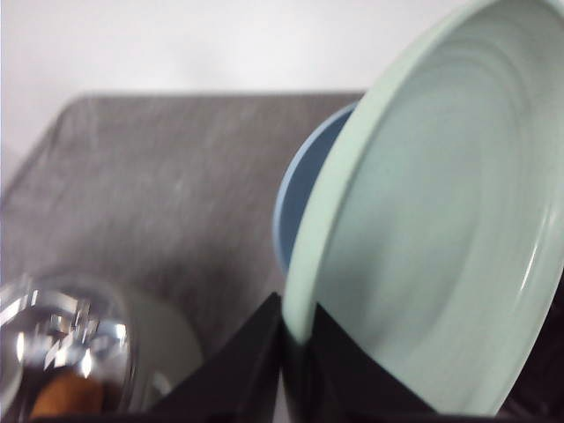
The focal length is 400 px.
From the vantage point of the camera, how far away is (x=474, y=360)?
213 mm

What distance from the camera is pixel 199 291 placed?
1.676 ft

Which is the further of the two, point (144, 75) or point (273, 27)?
point (144, 75)

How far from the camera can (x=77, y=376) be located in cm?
41.1

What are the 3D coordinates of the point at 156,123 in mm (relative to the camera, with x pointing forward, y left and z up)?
(736, 246, 159)

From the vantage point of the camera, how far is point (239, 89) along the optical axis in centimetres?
69.7

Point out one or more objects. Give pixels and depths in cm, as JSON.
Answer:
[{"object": "green plate", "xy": [432, 239], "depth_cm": 18.0}, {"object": "potato", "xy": [62, 397], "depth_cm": 38.5}]

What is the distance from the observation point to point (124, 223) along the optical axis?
0.625 metres

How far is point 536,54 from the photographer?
15.1 cm

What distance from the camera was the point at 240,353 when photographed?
87 millimetres

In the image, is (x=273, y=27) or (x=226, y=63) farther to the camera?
(x=226, y=63)

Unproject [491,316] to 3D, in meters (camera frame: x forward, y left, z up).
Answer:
(0.220, -0.111, -0.059)

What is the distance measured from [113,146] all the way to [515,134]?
0.712 m

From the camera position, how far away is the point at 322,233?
89mm

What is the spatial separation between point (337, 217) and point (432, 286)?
123 millimetres

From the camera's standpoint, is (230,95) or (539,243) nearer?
(539,243)

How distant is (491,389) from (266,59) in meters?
0.535

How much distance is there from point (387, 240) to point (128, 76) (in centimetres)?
77.0
